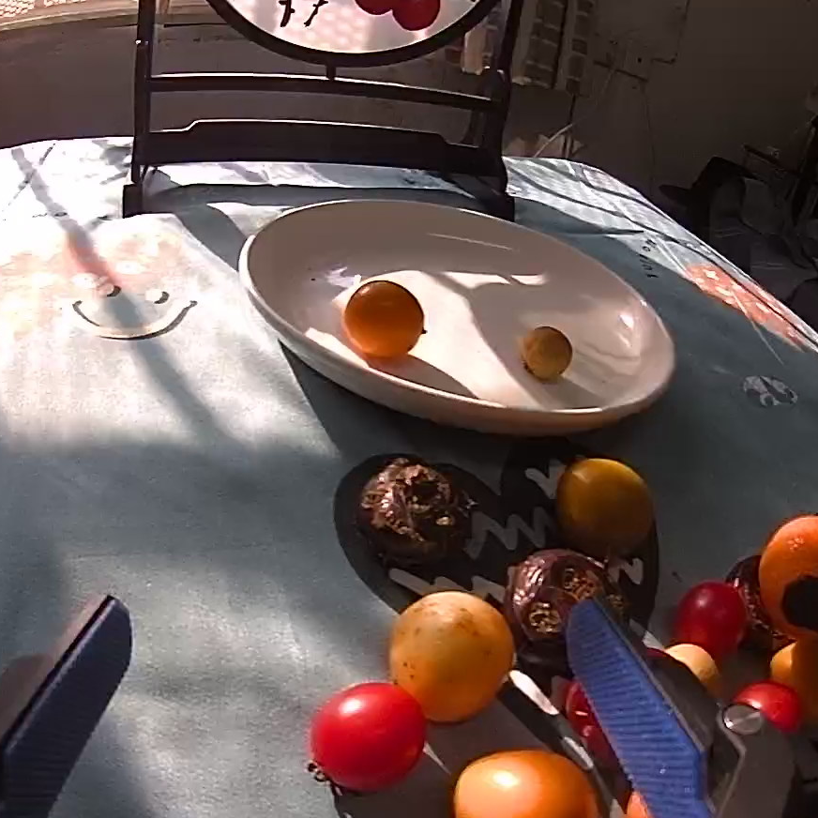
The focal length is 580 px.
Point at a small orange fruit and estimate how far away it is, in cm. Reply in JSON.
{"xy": [381, 318], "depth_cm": 27.4}
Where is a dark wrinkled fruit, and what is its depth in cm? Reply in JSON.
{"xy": [412, 508], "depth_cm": 20.4}
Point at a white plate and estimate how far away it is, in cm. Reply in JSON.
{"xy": [485, 280], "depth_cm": 38.6}
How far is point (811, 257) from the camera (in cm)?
89.9
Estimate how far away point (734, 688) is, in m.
0.173
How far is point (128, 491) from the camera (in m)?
0.213
